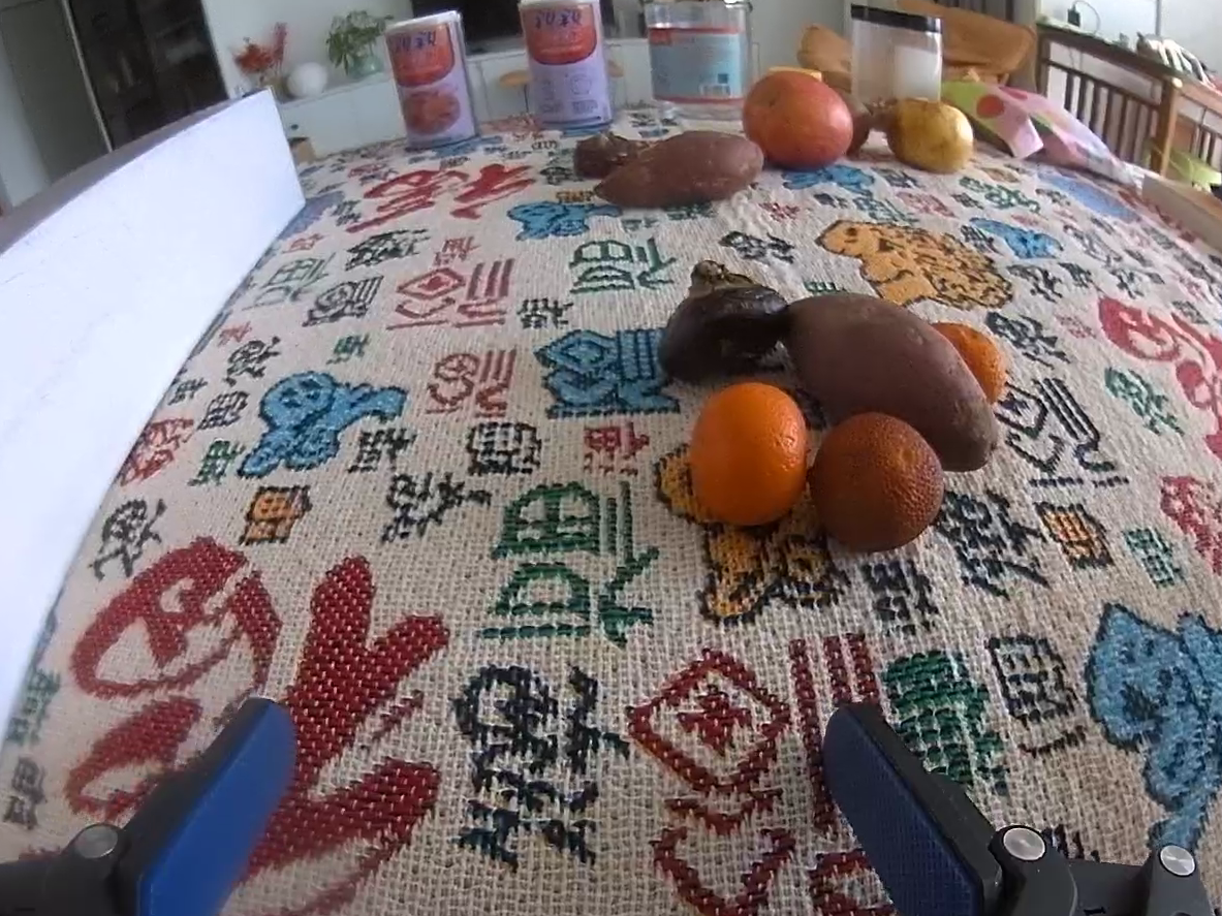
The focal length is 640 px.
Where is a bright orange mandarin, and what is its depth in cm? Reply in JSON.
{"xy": [750, 430], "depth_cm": 13.4}
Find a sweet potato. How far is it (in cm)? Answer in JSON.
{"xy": [687, 168], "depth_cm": 28.0}
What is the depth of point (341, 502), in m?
0.17
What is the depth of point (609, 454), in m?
0.17
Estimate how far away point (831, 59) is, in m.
1.51
